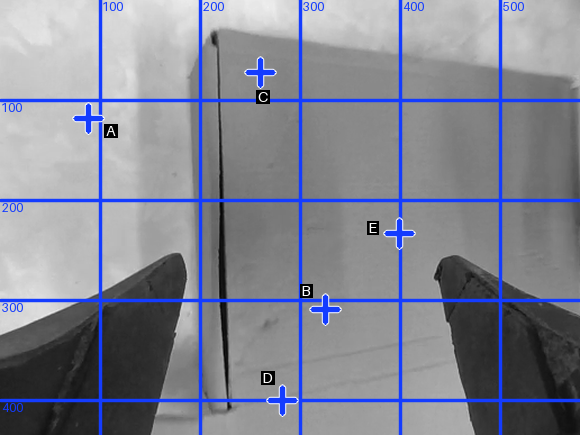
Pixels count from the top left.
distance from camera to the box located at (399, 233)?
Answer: ~24.3 cm
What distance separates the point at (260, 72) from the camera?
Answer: ~21.4 cm
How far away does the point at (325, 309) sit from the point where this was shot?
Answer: ~22.7 cm
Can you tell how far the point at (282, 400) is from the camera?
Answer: ~22.1 cm
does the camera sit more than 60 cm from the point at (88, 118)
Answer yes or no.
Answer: No
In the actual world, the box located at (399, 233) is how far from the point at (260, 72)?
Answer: ~11.4 cm
